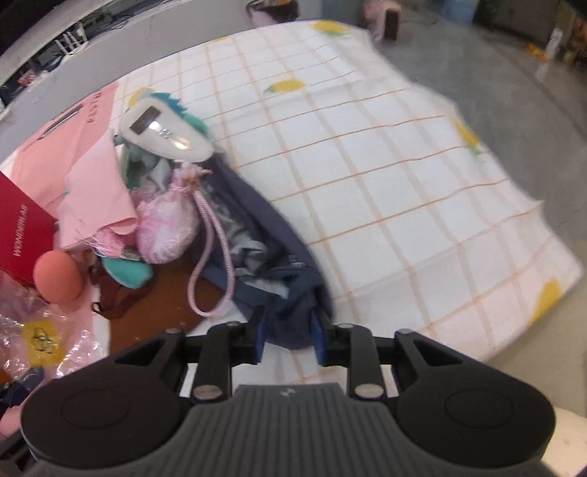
direct distance the surface at (311, 138)–the surface at (421, 319) - 192 millimetres.
direct distance the surface at (454, 161)–the surface at (500, 336) - 176 millimetres.
direct distance the surface at (217, 276)–the surface at (456, 94) - 1199 millimetres.
the surface at (217, 276) camera depth - 205 millimetres.
the surface at (500, 336) or the surface at (311, 138) nearer camera - The surface at (500, 336).
the surface at (78, 267) depth - 204 millimetres.
farther of the surface at (456, 94) and the surface at (421, 319) - The surface at (456, 94).
